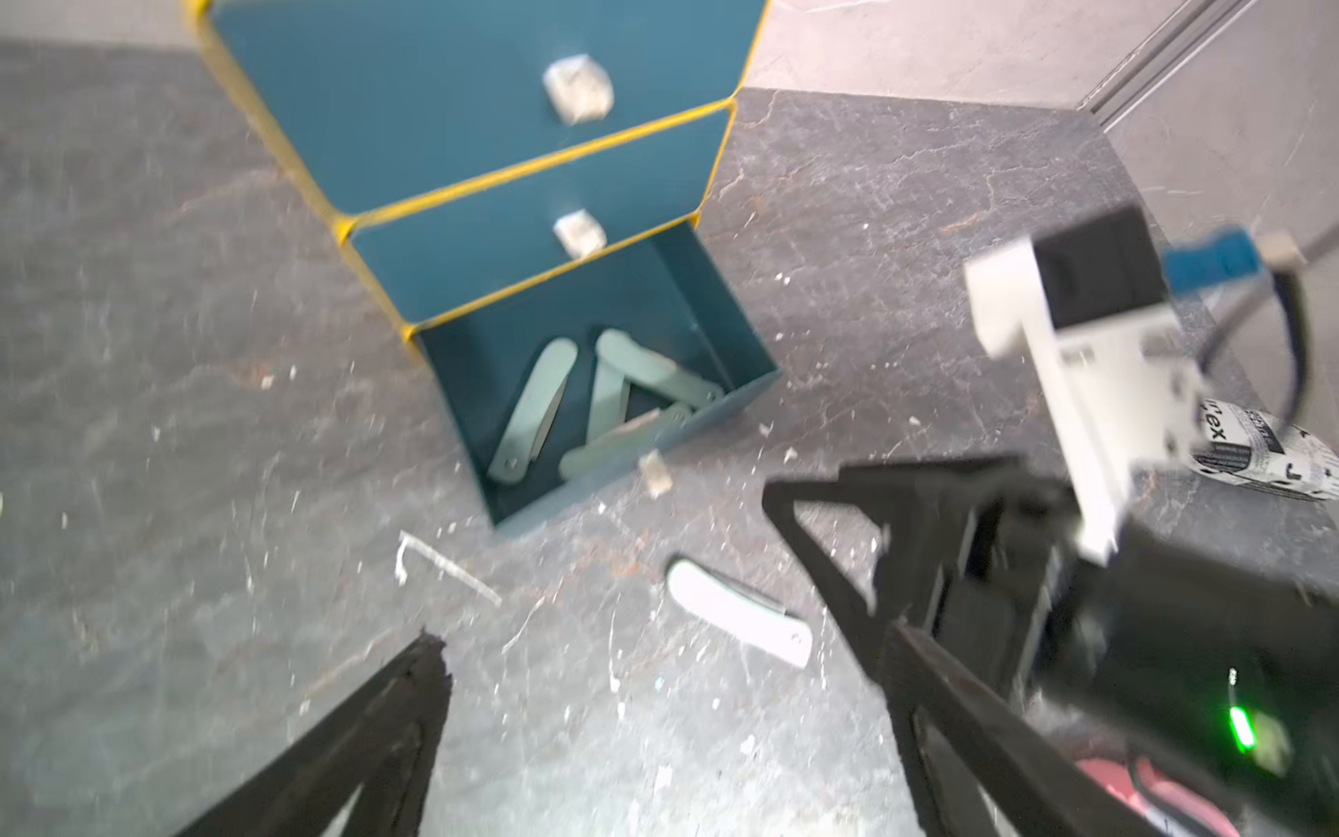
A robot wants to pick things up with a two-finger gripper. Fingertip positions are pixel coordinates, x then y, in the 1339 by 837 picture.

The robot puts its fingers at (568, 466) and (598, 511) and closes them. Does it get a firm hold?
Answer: Yes

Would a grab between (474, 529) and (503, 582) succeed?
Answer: No

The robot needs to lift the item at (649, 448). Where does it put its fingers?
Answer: [[544, 546], [559, 465]]

